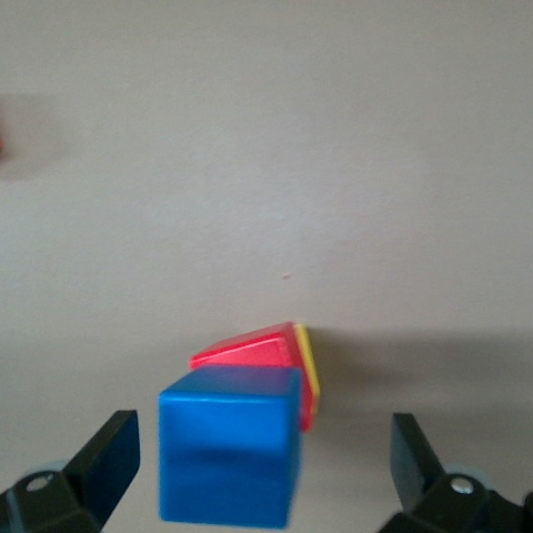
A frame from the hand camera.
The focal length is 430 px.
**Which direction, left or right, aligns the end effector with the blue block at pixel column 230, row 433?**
Left

